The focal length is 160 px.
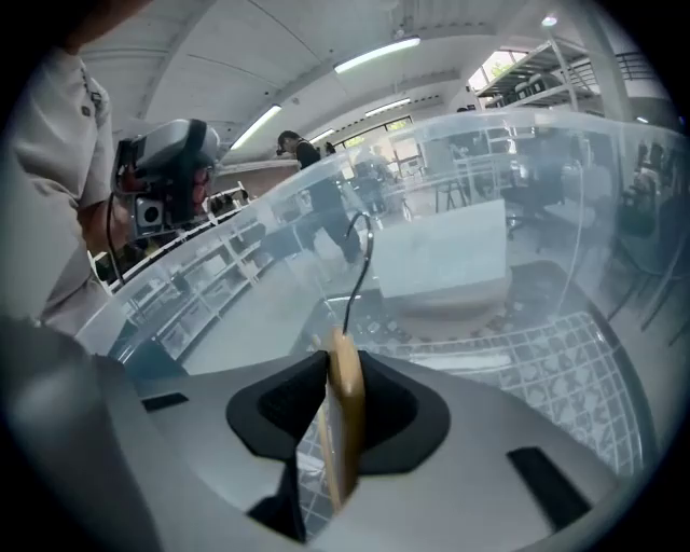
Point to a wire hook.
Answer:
(367, 260)

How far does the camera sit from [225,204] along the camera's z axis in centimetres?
253.7

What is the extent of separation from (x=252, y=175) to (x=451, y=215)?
210.47 inches

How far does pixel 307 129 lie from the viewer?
11.177ft

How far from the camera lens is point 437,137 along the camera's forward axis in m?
0.12

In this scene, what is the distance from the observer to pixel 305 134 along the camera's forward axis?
356.2 centimetres

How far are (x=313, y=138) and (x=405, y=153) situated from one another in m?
5.34

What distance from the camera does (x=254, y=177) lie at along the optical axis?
389.0cm

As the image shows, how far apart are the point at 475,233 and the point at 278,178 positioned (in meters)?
5.88

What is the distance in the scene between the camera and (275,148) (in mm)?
3770

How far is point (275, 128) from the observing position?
110.18 inches

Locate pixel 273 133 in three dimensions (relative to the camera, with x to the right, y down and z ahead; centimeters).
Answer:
(-170.6, -334.1, 294.6)

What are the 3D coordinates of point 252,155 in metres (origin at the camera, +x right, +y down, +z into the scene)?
(-2.526, -3.238, 3.510)

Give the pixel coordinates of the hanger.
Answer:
(345, 422)

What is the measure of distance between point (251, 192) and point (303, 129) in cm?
215.3

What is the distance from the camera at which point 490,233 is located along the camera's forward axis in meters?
0.14
